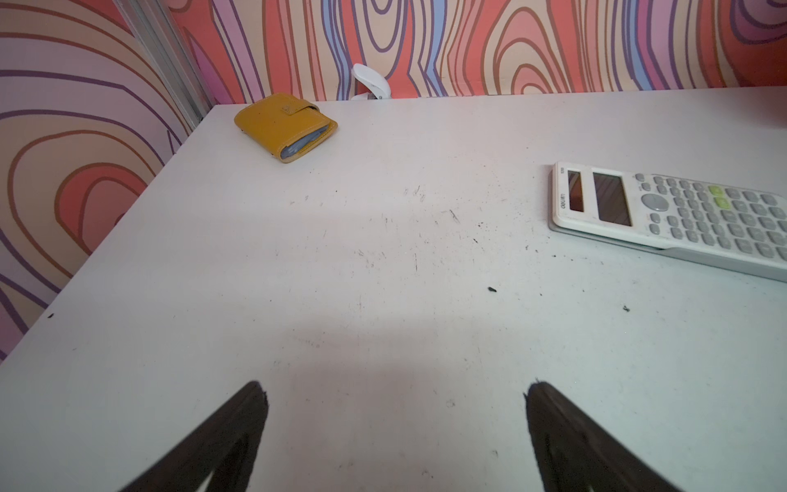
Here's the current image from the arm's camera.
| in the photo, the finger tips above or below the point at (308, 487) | above |
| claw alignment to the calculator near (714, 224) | 9 inches right, then 0 inches up |
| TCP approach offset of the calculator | 5 inches |
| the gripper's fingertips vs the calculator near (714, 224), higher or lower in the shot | lower |
